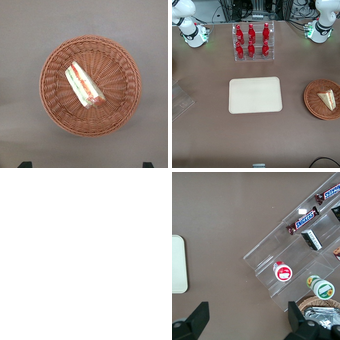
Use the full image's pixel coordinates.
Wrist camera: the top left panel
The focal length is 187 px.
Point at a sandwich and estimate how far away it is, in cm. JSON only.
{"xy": [84, 85], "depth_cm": 49.0}
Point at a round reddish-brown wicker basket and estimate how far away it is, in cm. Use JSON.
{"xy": [53, 107], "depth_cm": 56.3}
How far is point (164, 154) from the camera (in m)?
0.643
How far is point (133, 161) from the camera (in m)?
0.647
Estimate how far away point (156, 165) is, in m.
0.651
